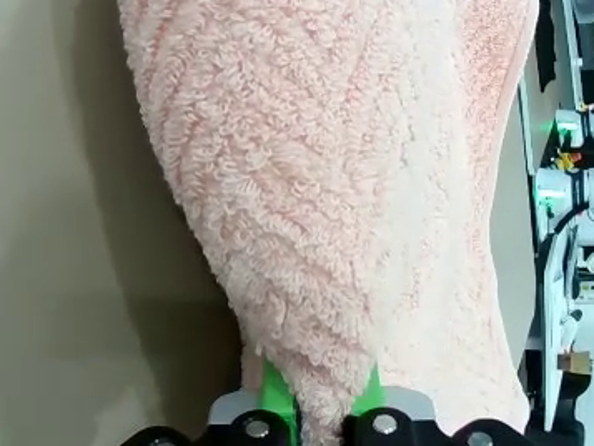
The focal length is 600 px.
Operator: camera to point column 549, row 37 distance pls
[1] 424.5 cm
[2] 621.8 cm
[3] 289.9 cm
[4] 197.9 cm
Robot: 4
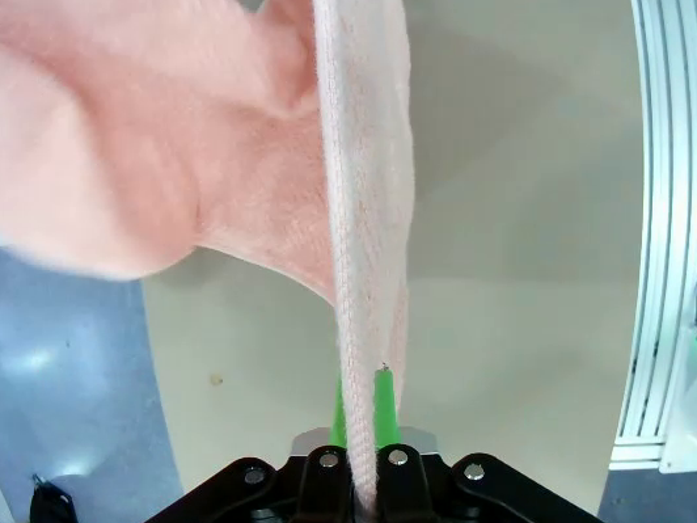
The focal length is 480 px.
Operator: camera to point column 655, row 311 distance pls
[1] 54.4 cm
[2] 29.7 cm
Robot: 1
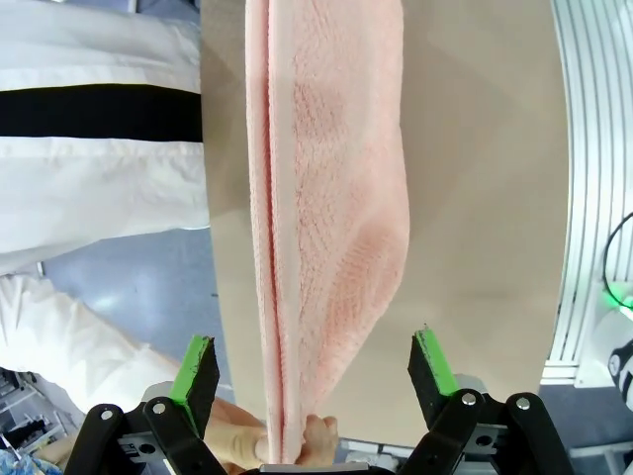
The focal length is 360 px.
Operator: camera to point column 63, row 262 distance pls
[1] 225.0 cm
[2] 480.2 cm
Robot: 1
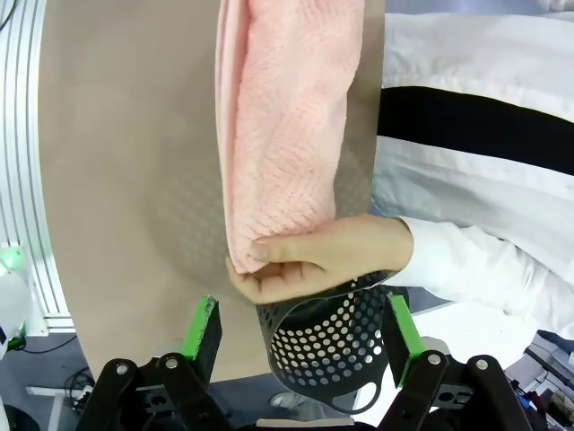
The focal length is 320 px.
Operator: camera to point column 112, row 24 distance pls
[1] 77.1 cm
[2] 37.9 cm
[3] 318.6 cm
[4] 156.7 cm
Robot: 2
